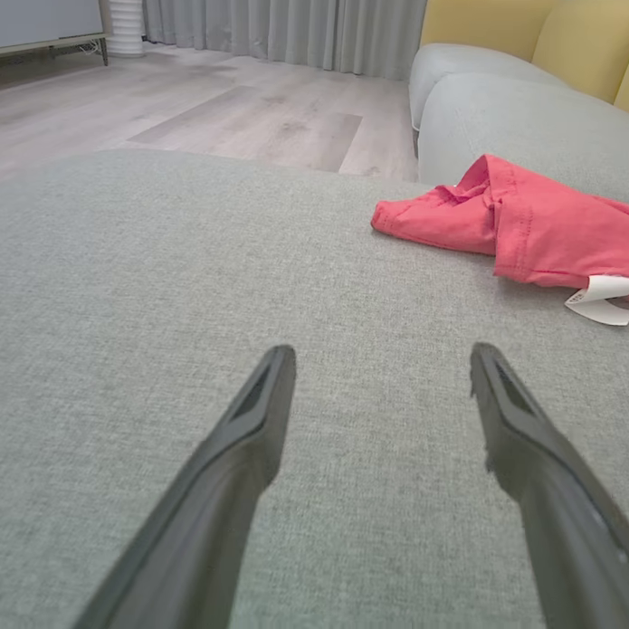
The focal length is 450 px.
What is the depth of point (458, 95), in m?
1.099
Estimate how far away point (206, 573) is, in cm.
6.1
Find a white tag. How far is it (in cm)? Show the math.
Location: (586, 301)
Edge pixels: (597, 322), (604, 275)
Size in pixels = sqrt((604 - 597)**2 + (322 - 275)**2) = 48 px
Real size ~ 2.7 cm
Distance = focal length * real size / size in pixels = 450 * 2.7 / 48 = 25.3 cm
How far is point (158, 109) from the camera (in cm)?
181.9
